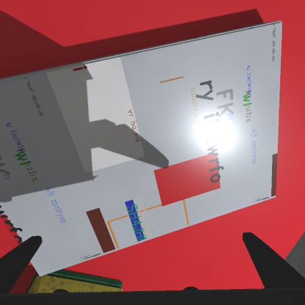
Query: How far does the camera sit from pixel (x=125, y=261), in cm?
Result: 19.1 centimetres
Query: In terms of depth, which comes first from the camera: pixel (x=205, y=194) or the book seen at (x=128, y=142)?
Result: The book seen at (x=128, y=142)
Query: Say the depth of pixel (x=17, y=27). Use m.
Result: 0.116 metres
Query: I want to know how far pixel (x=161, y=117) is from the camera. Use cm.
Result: 13.1 centimetres
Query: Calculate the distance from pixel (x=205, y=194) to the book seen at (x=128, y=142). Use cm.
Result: 6.6 centimetres
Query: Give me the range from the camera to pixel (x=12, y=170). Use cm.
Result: 12.7 centimetres
